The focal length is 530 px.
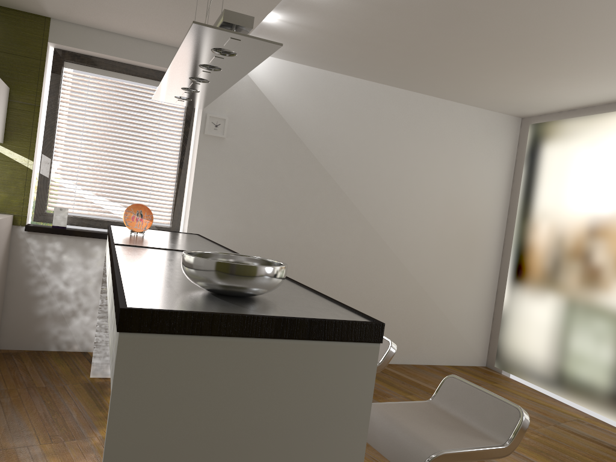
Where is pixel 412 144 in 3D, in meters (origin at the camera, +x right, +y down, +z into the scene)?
(1.05, -0.87, 5.35)

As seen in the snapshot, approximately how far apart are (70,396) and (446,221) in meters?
3.82

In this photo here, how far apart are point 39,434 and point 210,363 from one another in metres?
2.26

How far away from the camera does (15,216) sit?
167 inches

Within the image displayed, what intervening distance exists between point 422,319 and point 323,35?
303 centimetres

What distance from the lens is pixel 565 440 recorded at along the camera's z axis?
12.9 feet

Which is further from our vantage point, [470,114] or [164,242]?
[470,114]

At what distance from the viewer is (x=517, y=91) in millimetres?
4807

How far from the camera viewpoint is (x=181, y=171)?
15.8ft

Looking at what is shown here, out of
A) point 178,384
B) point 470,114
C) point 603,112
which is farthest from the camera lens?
point 470,114

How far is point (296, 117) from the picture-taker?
4894mm

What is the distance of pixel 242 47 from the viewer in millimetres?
2022

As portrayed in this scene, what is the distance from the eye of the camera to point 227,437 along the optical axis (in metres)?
1.27

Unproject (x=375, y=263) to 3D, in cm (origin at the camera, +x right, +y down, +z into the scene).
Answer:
(67, 32, 530)

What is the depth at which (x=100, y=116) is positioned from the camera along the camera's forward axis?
459 cm

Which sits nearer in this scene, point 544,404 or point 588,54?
point 588,54

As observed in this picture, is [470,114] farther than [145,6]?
Yes

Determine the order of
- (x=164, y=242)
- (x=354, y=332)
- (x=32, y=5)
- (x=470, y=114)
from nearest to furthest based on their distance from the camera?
(x=354, y=332) → (x=164, y=242) → (x=32, y=5) → (x=470, y=114)

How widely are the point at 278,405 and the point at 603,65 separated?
3759 millimetres

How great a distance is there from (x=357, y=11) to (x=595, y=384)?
12.0 feet

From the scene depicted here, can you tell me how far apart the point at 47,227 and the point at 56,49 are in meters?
1.47

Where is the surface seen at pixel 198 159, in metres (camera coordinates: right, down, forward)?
(-0.94, -0.62, 4.61)

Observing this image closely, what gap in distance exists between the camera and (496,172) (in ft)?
18.9
